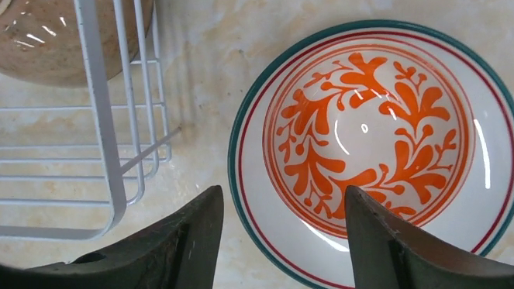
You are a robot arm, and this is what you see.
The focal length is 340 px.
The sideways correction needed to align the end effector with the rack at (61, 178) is 19 cm left.
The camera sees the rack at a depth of 29 cm.
